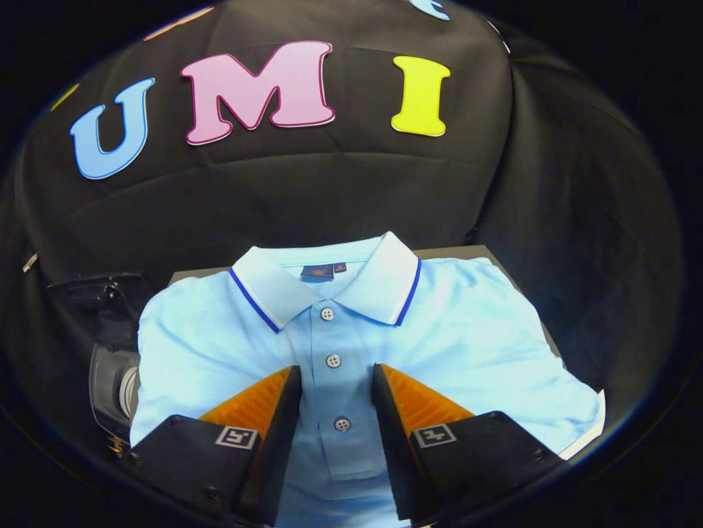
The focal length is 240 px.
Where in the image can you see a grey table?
(451, 253)

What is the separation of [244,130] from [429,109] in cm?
47.2

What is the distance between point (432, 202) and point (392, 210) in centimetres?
13.3

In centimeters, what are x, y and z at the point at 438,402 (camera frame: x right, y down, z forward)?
(4.1, 7.2, 8.8)

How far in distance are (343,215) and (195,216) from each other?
1.395 ft

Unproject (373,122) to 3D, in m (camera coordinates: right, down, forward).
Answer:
(0.060, -0.404, 0.501)

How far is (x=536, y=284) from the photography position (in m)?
0.612

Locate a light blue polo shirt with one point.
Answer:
(464, 337)

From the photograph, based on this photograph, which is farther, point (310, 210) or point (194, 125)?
point (310, 210)

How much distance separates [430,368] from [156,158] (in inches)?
28.83

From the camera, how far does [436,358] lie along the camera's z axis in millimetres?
147

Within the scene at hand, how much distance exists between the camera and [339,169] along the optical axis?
1.891 ft

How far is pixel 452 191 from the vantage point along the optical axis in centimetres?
67.8

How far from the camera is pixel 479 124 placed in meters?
0.512

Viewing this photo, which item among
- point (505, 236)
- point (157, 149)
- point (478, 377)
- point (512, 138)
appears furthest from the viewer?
point (505, 236)

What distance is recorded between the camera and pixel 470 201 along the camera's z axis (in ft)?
2.342

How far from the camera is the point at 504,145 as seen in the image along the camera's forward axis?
54.4cm

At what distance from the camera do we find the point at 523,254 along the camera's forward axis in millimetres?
639
